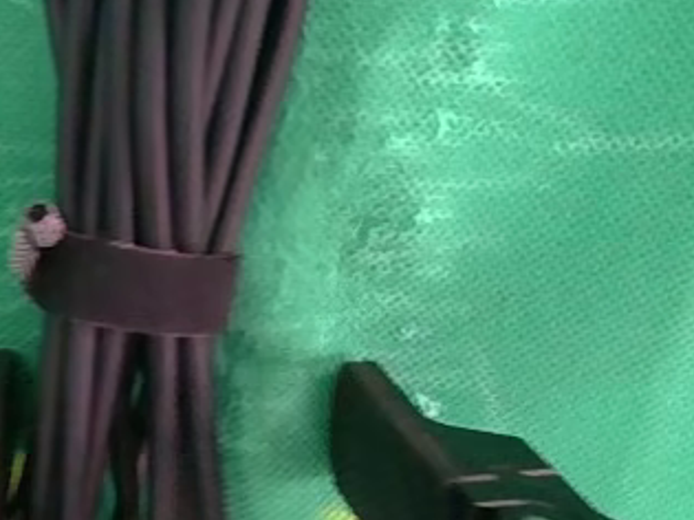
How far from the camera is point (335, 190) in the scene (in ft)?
0.526

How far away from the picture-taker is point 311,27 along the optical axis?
15.3cm

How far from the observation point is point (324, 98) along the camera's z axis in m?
0.156

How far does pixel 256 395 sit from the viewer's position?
0.549ft

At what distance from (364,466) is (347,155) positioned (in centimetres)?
5.0

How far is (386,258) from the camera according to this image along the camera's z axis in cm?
16.5

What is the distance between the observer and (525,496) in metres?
0.131

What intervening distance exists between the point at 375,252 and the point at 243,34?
47 millimetres

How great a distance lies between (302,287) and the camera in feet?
0.538

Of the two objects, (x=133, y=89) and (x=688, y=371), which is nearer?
(x=133, y=89)

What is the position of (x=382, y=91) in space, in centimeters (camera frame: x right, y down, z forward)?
(0.4, -2.6, 15.8)

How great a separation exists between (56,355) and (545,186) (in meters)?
0.084

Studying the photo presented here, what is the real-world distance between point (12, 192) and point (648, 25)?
10.2 centimetres

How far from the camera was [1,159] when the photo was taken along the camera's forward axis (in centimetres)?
14.9

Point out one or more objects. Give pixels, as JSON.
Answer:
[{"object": "data cable", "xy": [139, 104]}]

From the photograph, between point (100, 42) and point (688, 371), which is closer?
point (100, 42)

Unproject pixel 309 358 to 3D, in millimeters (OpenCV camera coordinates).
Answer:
(-7, 17, 168)
